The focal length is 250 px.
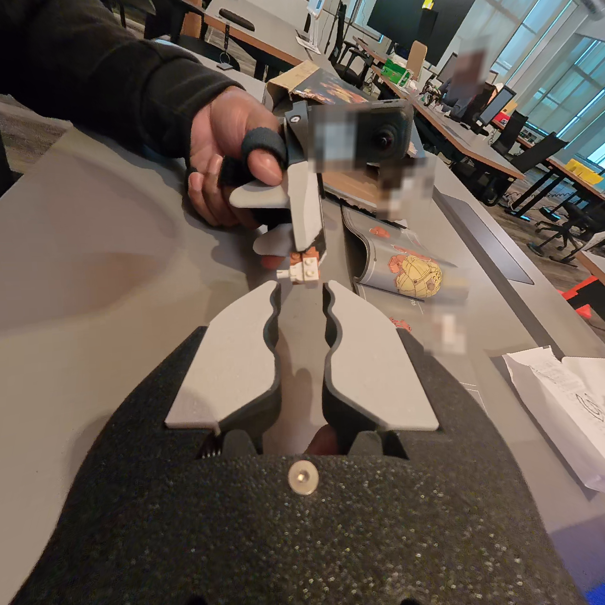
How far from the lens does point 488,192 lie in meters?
2.458

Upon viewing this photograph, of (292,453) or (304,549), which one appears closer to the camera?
(304,549)

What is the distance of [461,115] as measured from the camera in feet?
8.681

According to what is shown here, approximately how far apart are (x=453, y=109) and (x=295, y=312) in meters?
3.472

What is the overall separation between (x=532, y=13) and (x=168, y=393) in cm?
865.4

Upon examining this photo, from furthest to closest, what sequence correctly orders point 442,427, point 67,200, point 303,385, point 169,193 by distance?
1. point 169,193
2. point 67,200
3. point 303,385
4. point 442,427

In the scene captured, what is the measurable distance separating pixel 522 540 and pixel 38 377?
0.665 ft

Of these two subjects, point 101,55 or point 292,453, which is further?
point 101,55

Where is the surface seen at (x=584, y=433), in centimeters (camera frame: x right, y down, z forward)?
(24.2, 11.3, 21.8)

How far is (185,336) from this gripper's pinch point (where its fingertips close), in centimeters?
9.5

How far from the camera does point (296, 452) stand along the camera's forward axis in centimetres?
15.9

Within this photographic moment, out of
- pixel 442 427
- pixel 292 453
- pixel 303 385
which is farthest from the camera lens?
pixel 303 385

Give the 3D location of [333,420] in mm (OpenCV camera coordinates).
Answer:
(9, 35, 76)

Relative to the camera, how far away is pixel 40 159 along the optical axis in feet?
0.731

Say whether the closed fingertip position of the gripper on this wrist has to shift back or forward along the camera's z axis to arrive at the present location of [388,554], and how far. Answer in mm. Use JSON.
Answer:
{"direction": "back", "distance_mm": 103}

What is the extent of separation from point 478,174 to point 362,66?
323.0 cm

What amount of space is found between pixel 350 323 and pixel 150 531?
7.6cm

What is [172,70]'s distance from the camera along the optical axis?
0.220 metres

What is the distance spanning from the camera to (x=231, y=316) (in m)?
0.098

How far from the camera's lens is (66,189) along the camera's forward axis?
21.5cm

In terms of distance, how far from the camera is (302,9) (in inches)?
178.34

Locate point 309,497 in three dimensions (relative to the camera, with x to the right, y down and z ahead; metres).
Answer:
(0.001, 0.036, 0.047)

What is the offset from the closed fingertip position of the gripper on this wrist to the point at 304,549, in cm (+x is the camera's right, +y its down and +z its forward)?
(0.1, 5.0, -10.3)

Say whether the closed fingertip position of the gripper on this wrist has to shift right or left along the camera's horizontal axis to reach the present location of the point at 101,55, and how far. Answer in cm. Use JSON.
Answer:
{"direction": "left", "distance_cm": 17.3}

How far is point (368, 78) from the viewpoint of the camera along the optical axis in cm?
418.3

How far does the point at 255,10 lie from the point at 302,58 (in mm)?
885

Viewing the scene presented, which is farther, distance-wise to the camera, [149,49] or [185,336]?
[149,49]
